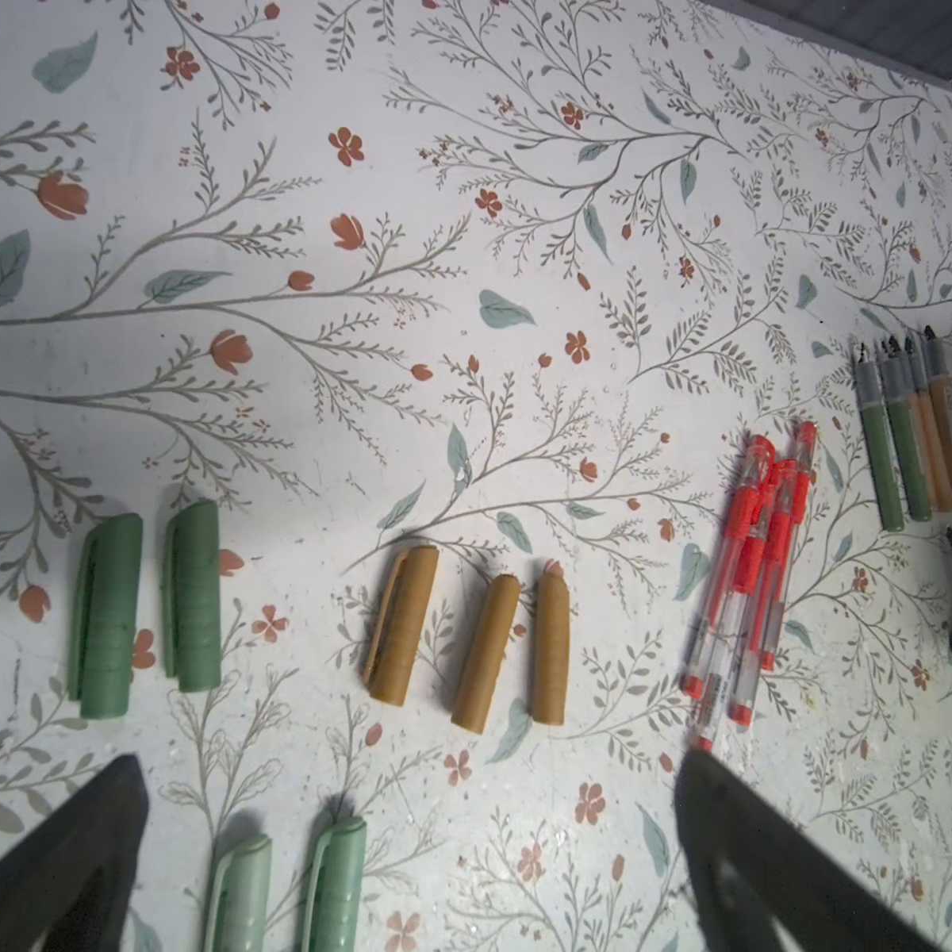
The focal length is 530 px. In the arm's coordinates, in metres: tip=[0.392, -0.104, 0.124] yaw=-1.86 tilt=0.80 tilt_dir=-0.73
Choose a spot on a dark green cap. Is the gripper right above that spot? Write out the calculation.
Dark green cap: pixel (113, 543)
Where the gripper would land: (287, 698)
Error right in the picture ≈ -0.059 m
Error up in the picture ≈ 0.047 m
Picture right, in the arm's axes = (cos(yaw), sin(yaw)) = (cos(-1.86), sin(-1.86)) = (-0.285, -0.958)
Picture up, in the arm's axes = (-sin(yaw), cos(yaw)) = (0.958, -0.285)
Move = error right × picture right + error up × picture up = -0.059 × (-0.285, -0.958) + 0.047 × (0.958, -0.285) = (0.062, 0.043) m
Goal = tip + move = (0.392, -0.104) + (0.062, 0.043) = (0.454, -0.061) m
Distance to move = √(0.062² + 0.043²) = 0.075 m
Lined up (within 0.02 m)? 0.075 ≥ 0.02, so no
